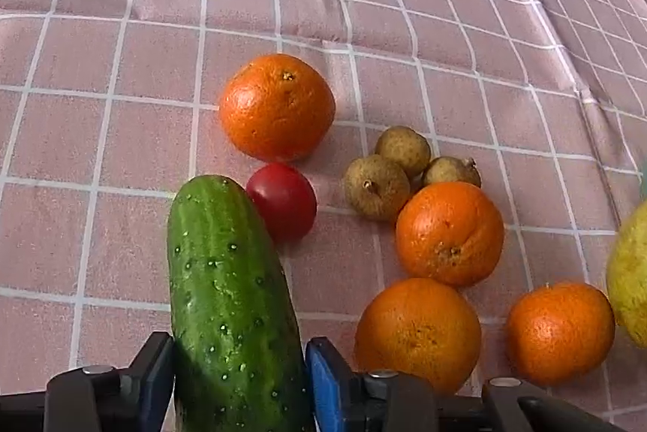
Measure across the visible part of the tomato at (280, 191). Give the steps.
Real span ≈ 3.0 cm
Edge pixels: (266, 164), (304, 235)
Span in pixels = √((304 - 266)² + (235 - 164)²) = 81 px
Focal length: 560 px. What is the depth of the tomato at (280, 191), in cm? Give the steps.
Depth = focal length × real span / span in pixels = 560 × 3.0 / 81 = 20.7 cm
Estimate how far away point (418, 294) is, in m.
0.18
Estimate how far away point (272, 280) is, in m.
0.15
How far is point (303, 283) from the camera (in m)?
0.21
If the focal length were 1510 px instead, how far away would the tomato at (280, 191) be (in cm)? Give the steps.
Depth = focal length × real span / span in pixels = 1510 × 3.0 / 81 = 55.9 cm
